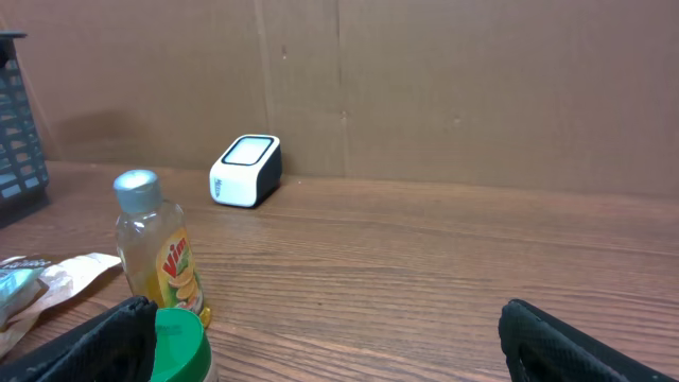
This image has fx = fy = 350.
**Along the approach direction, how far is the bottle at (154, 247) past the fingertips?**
Something like 0.157 metres.

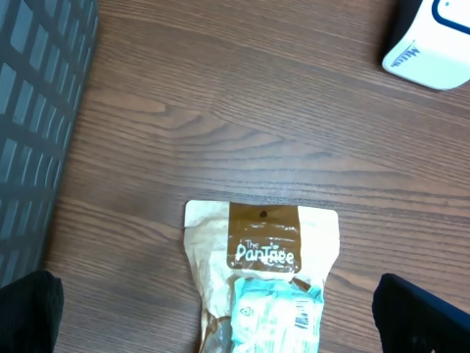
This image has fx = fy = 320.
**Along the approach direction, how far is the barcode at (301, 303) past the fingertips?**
Something like 0.126 metres.

